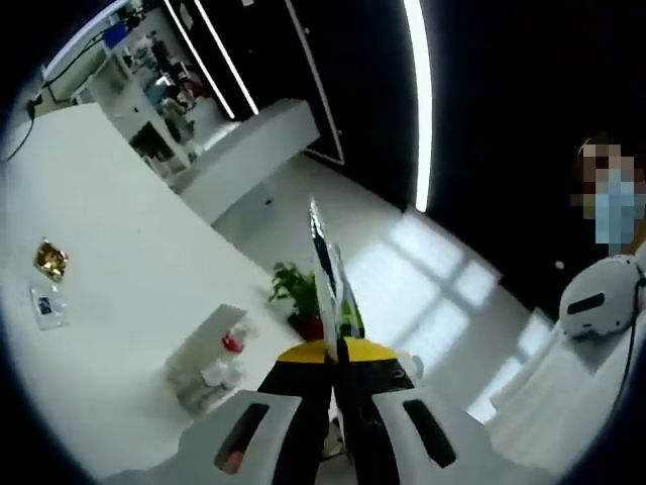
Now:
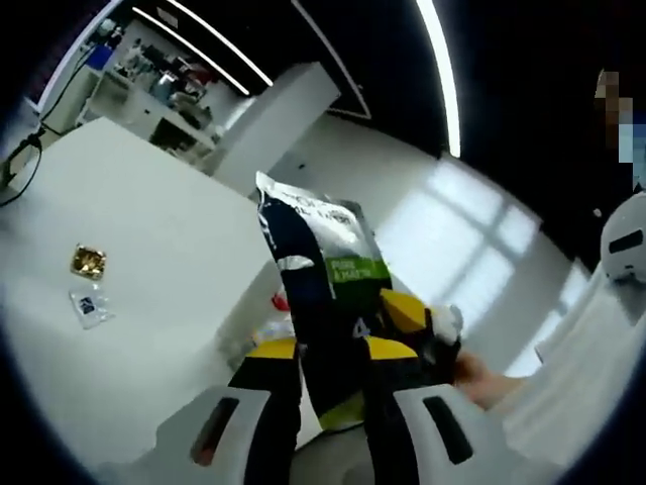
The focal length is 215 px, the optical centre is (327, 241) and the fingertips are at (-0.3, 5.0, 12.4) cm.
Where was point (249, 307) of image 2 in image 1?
[200, 343]
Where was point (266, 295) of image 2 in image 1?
[218, 334]
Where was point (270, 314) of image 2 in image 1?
[219, 353]
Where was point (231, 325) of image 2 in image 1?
[181, 358]
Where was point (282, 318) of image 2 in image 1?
[230, 359]
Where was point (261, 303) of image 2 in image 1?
[212, 341]
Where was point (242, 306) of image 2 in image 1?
[194, 341]
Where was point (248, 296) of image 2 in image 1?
[201, 332]
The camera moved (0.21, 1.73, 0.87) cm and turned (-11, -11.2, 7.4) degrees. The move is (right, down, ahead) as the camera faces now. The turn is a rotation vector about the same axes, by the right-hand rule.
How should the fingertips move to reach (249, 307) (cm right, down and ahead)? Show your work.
Match in image 1: (200, 343)
Lens distortion: too large to triangulate
Estimated depth ≈ 26.5 cm
Right of the camera ≈ -10.4 cm
Down from the camera ≈ 8.9 cm
From the fingertips = (right, down, depth) − fingertips = (-10.4, 8.9, 26.5) − (-0.3, 5.0, 12.4) = (-10.1, 3.9, 14.1) cm
Between the fingers? no
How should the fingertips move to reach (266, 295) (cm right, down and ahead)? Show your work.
Match in image 1: (218, 334)
Lens distortion: too large to triangulate
Estimated depth ≈ 28.2 cm
Right of the camera ≈ -8.4 cm
Down from the camera ≈ 7.5 cm
From the fingertips = (right, down, depth) − fingertips = (-8.4, 7.5, 28.2) − (-0.3, 5.0, 12.4) = (-8.1, 2.5, 15.8) cm
Between the fingers? no
